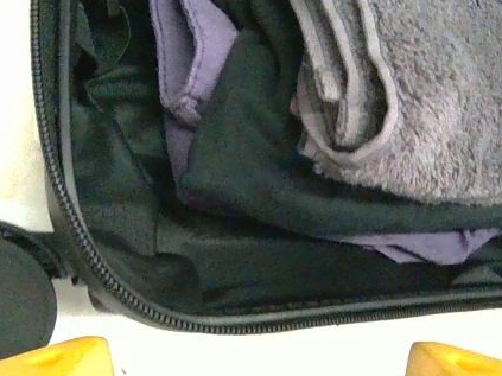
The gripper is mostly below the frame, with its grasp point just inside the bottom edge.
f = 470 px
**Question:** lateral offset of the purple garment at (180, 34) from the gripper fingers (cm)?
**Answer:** left by 3.7 cm

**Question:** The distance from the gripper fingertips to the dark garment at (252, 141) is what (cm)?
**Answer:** 11.1 cm

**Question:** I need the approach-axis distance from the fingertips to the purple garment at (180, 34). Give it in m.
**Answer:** 0.161 m

